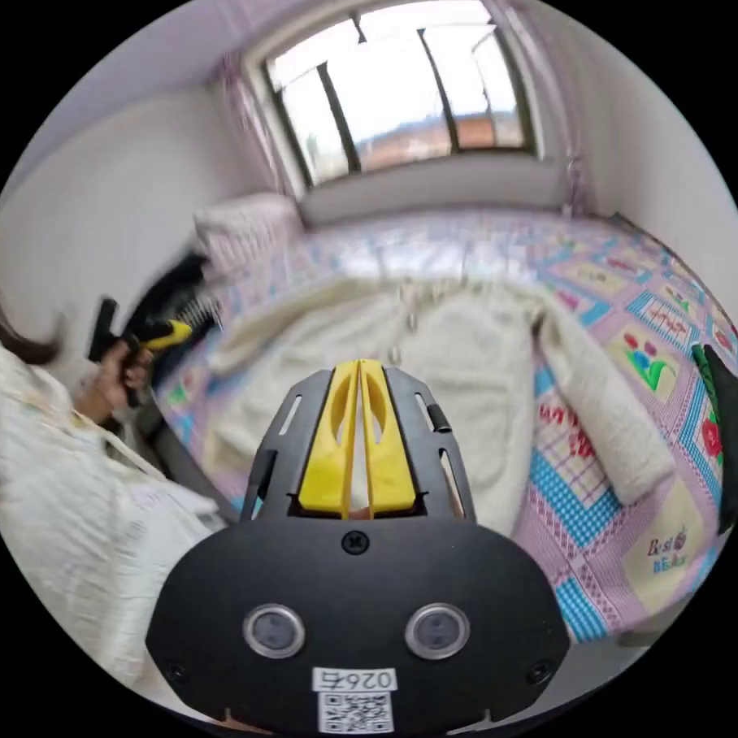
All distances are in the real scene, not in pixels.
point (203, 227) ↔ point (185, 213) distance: 389 mm
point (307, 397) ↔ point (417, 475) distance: 53 mm
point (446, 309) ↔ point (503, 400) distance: 253 mm
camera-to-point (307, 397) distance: 92 mm
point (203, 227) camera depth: 1294 mm
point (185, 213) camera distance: 1308 mm
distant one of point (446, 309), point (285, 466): point (446, 309)
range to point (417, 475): 65 mm
